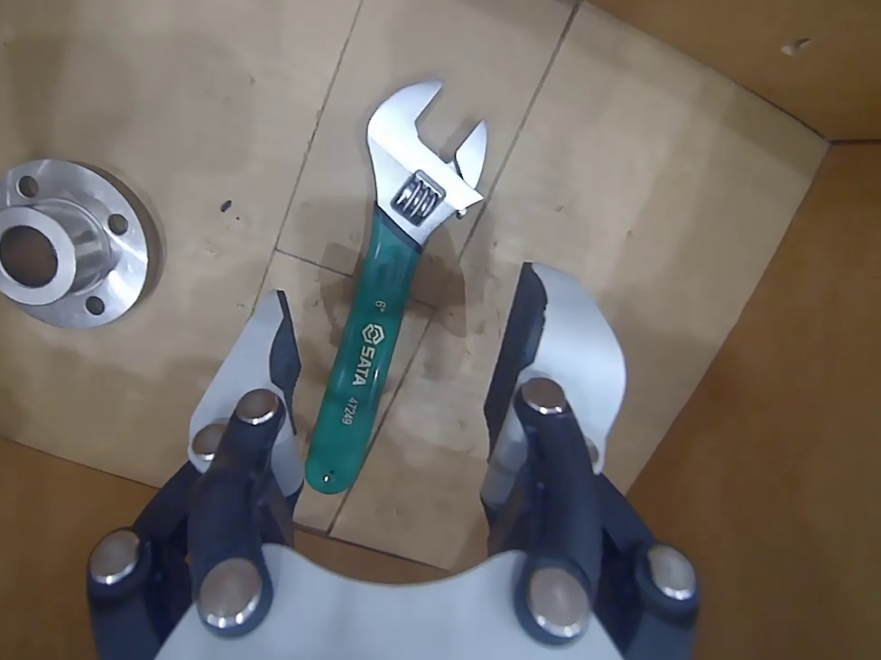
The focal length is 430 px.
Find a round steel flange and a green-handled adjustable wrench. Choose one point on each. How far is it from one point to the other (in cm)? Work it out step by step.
Round steel flange: at (64, 245), depth ≈ 12.2 cm
Green-handled adjustable wrench: at (421, 188), depth ≈ 13.9 cm
Difference across the image ≈ 10.6 cm
Depth difference = 13.9 - 12.2 = 1.7 cm
Distance = √(difference across the image² + depth difference²) = √(10.6² + 1.7²) = 10.7 cm
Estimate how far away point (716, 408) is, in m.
0.158
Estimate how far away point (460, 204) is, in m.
0.141
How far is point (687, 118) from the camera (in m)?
0.140
